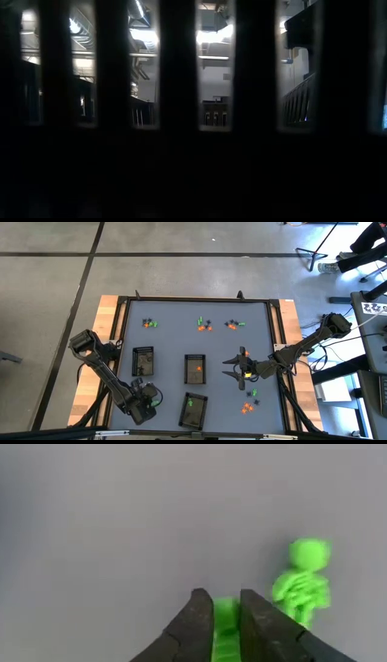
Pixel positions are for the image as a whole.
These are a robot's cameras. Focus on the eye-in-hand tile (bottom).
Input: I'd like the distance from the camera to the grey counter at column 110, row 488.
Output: 12.3 cm.
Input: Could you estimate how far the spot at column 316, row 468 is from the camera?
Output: 12.4 cm.
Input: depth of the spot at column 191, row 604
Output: 9.1 cm.
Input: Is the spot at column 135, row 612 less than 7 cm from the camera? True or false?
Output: False.
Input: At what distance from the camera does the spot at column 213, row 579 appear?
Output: 12.5 cm.
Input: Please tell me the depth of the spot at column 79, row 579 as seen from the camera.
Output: 12.4 cm.
